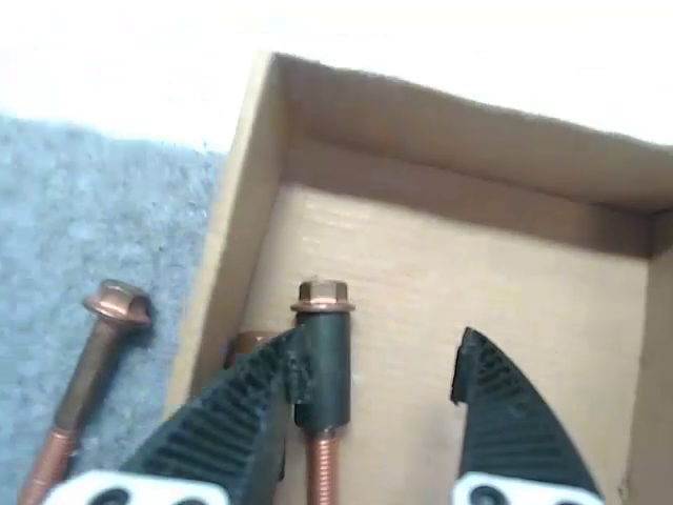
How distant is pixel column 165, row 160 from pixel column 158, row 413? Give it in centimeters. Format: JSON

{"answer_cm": 8.8}

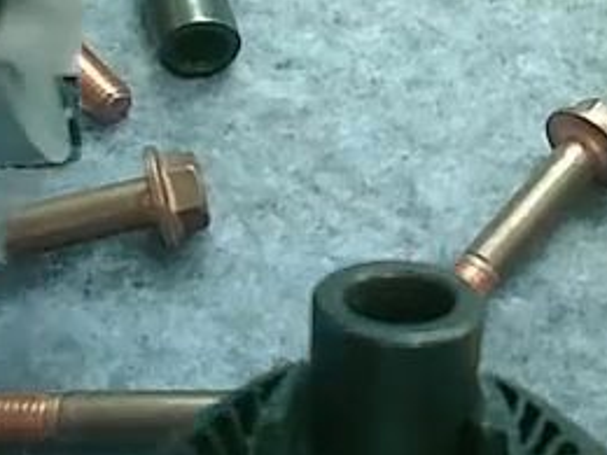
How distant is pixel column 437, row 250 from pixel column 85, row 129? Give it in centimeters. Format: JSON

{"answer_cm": 7.8}

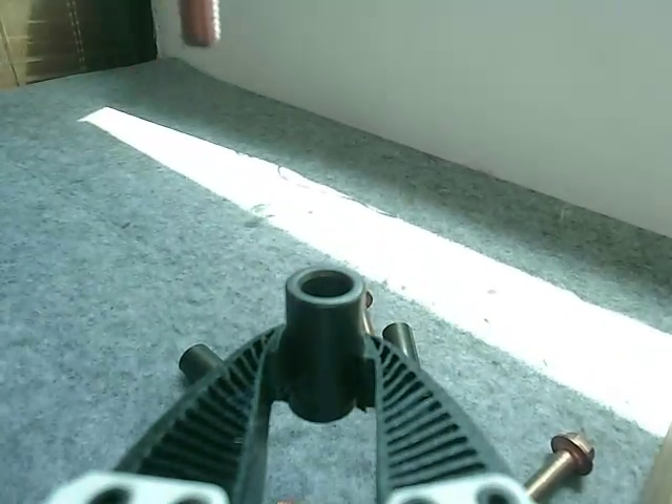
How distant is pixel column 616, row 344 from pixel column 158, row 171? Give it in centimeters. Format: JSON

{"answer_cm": 39.1}

